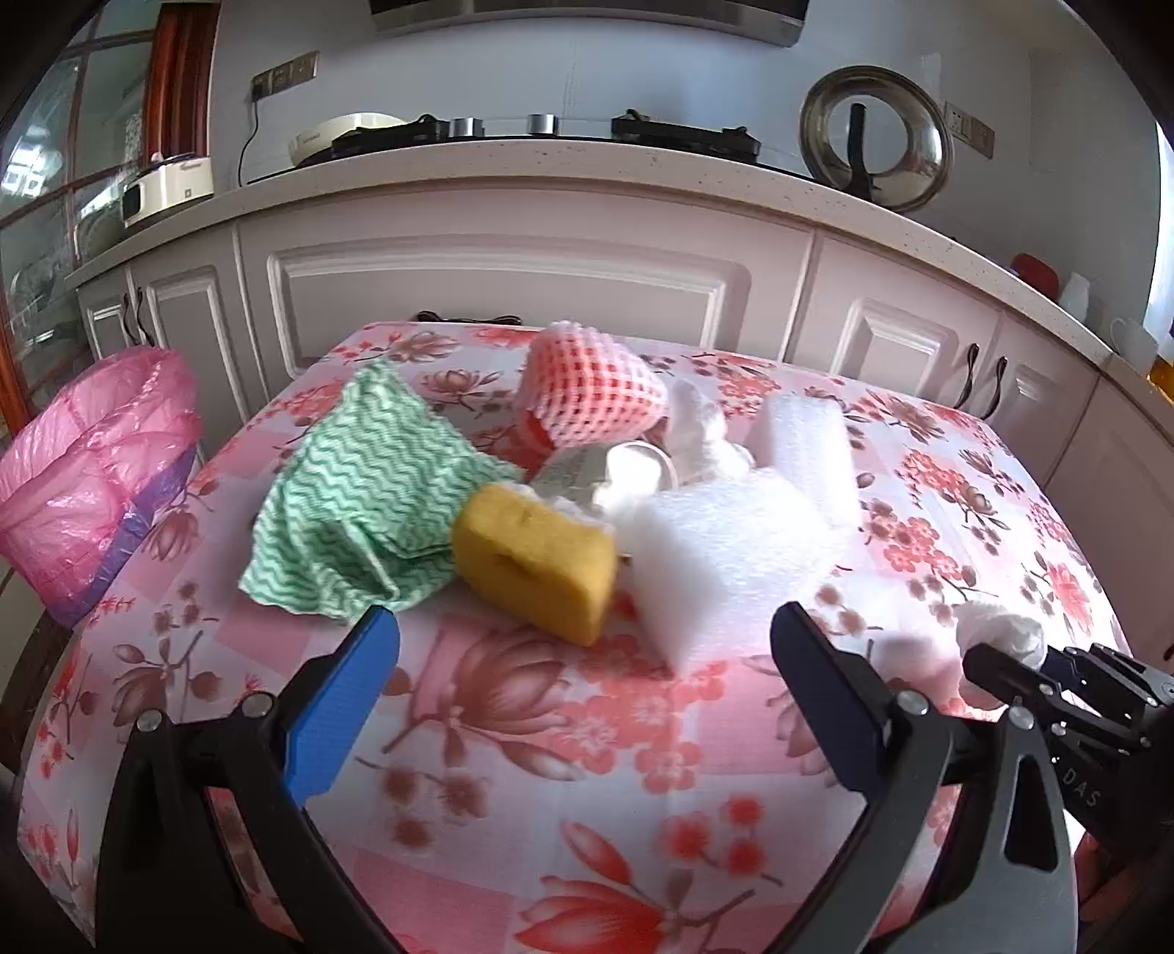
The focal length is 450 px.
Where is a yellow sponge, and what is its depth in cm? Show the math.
Pixel: (540, 564)
Edge pixels: (455, 522), (609, 596)
Size in the image = √((609 - 455)² + (596 - 522)²) = 171 px
Actual size ≈ 6.3 cm
Depth = focal length × actual size / size in the image = 450 × 6.3 / 171 = 16.6 cm
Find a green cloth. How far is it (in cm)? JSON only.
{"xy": [352, 528], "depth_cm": 16.5}
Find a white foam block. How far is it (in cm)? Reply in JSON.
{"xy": [723, 551], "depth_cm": 14.6}
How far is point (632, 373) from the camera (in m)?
0.242
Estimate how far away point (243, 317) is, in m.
0.508
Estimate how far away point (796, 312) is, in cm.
43.5
